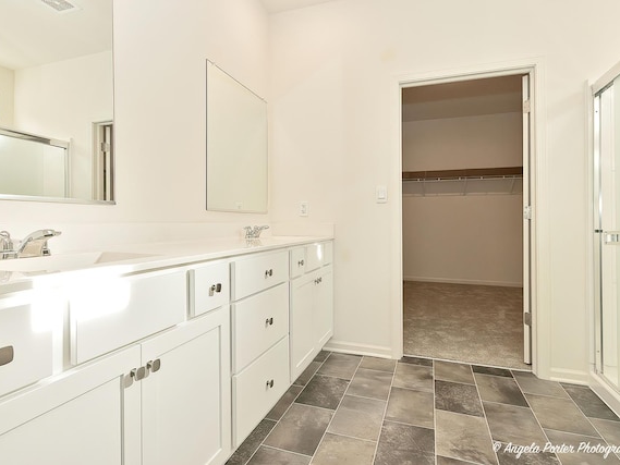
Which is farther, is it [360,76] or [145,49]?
[360,76]

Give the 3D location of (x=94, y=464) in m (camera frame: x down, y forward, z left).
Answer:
(0.53, 0.78, 0.50)

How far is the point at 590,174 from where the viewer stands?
83.2 inches

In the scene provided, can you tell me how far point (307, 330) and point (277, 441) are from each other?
680mm

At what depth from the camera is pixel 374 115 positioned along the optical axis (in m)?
2.57

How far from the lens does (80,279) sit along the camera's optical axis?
2.47 feet

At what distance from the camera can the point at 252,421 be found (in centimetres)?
146

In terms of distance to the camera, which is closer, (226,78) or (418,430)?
(418,430)

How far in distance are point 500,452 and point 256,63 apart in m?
2.78

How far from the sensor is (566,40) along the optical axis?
2.18 meters

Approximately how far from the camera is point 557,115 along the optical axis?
7.20 feet

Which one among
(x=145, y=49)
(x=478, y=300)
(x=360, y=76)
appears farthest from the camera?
(x=478, y=300)

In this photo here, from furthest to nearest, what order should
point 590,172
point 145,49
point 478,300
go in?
point 478,300 > point 590,172 > point 145,49

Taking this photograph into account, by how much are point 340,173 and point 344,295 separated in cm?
94

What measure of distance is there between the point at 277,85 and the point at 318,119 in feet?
1.56

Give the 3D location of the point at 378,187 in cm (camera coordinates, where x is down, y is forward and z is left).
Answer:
(-33, 256, -50)

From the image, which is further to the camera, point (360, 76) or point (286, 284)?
point (360, 76)

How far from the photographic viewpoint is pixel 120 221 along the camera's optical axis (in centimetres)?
146

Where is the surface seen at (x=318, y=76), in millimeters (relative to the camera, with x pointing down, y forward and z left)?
(-1215, 2699, -66)

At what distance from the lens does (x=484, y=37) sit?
2342 millimetres

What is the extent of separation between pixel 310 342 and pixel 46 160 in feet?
5.36

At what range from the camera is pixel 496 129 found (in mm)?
5034

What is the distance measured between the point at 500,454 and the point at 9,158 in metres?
2.15
